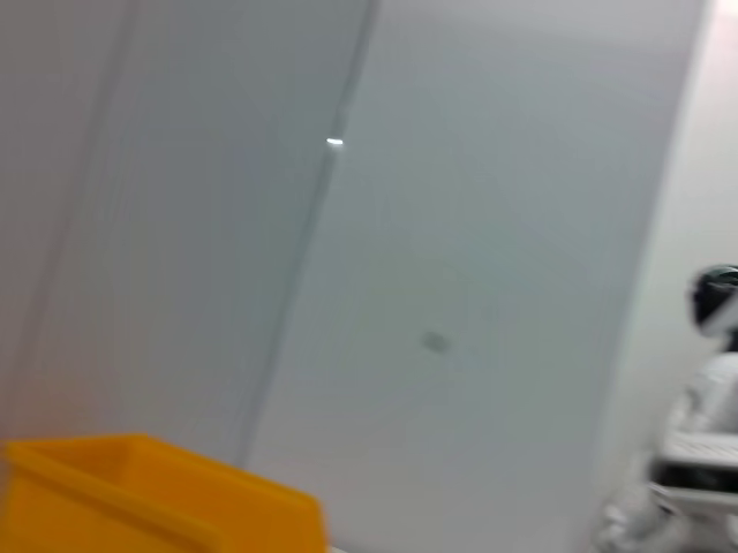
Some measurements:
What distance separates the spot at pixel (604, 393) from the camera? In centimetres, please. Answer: 78.2
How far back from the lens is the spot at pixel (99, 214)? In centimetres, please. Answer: 51.8
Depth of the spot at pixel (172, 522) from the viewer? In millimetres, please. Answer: 435
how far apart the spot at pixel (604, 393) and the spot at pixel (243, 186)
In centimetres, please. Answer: 45.2
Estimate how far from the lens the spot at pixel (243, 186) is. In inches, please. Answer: 26.7
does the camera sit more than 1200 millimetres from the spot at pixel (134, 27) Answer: No
